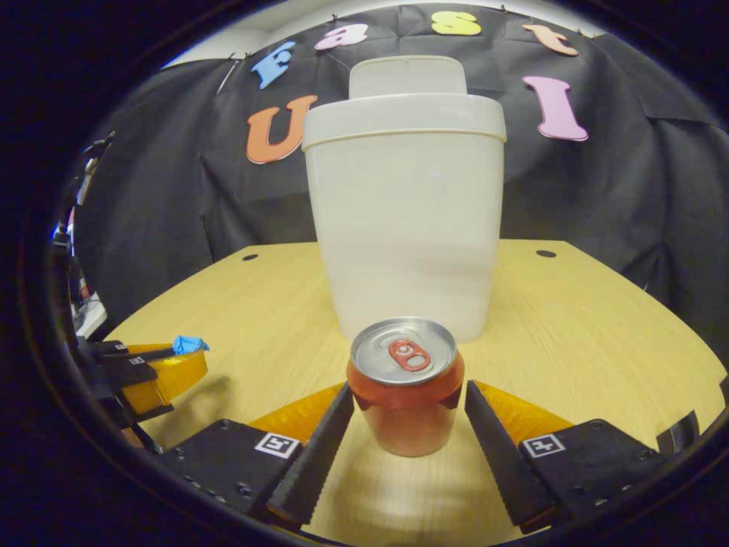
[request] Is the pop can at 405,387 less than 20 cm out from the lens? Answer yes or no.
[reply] Yes.
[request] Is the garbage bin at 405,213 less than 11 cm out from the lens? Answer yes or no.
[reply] No.
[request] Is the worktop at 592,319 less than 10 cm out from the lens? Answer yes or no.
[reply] No.
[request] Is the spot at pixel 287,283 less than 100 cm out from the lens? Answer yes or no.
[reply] Yes.
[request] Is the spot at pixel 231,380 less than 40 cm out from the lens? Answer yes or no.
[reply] Yes.
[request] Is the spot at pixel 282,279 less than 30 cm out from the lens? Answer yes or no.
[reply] No.
